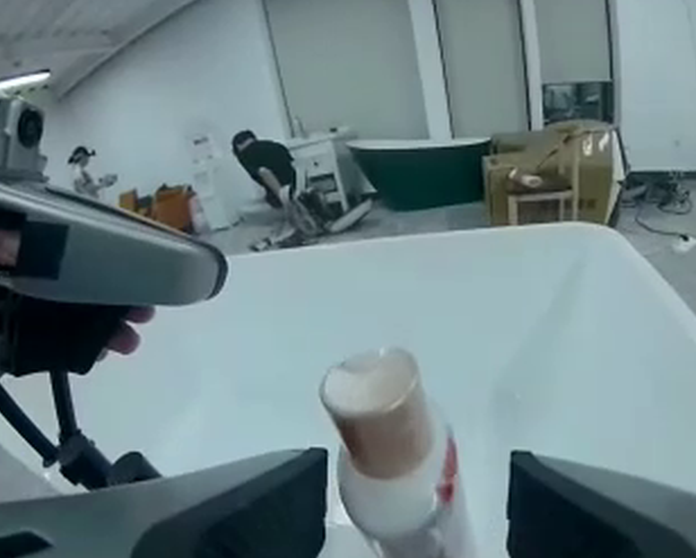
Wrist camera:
Has the surface at [606, 410] got more than 0.92 meters of space between it and the camera? (yes/no)
No.

Roughly how far is the surface at [258, 238] from the bathtub at [599, 326] in the actual scene? Tell me briefly.
~3.41 meters

What's the z-distance of the surface at [491, 141] from the camera? Tell me briefly.
That's 2.62 meters.

